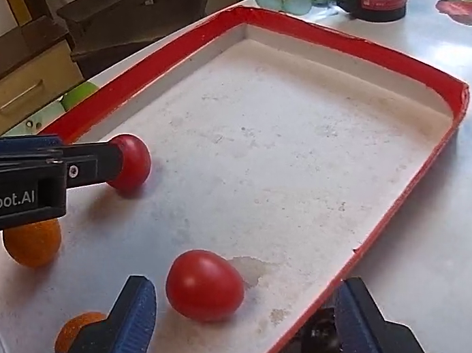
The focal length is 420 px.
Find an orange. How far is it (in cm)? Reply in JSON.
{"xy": [33, 245], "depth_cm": 20.1}
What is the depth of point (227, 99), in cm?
29.0
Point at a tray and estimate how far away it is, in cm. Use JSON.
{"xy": [290, 135], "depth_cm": 25.6}
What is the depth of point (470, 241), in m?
0.189
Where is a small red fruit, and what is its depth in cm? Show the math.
Position in the image: (135, 153)
Endpoints: (128, 193), (130, 135)
Apparent size = sqrt((130 - 128)^2 + (193 - 135)^2) = 58 px
Physical size ≈ 3.4 cm
Depth = focal length * physical size / apparent size = 420 * 3.4 / 58 = 24.6 cm
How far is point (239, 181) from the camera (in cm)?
23.8
